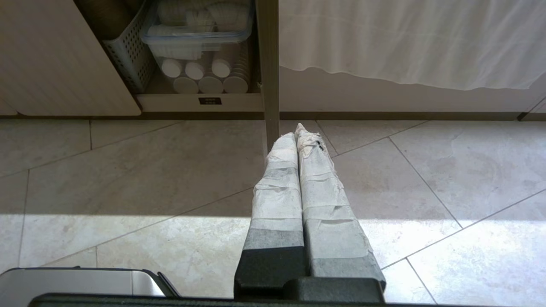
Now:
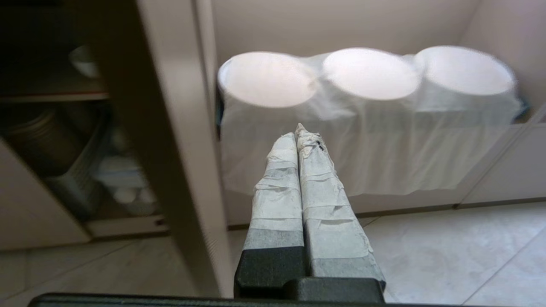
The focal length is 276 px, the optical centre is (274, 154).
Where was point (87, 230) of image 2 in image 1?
[138, 103]
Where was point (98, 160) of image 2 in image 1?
[146, 27]
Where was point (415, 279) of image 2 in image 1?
[459, 180]
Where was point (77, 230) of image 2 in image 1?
[129, 100]
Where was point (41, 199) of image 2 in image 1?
[97, 58]
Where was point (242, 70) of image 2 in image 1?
out of view
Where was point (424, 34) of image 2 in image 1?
out of view
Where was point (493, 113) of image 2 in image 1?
out of view
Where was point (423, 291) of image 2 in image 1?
[466, 190]
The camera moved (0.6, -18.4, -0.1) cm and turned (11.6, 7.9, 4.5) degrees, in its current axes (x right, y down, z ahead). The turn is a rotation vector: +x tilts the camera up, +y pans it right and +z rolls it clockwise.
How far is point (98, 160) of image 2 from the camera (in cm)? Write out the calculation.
Same point in image 1: (146, 27)
Lens distortion: small
Without the rotation = (146, 27) rotated by (-11.6, -7.9, -4.5) degrees = (99, 94)
Shift in y = 94 - 160 = -66 px
Pixels from centre = 94 - 154 = -60 px
Depth = (focal length · move down - pixels from centre · move ahead) / shift = (276 · (-18.4) - (-60) · (-0.1)) / (-66) = (-5078.4 - 6) / (-66) = -5084.4 / (-66) = 77.0 cm
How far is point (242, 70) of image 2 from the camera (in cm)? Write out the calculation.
Same point in image 1: out of view, so can't triangulate
Estimated depth ≈ 70.3 cm
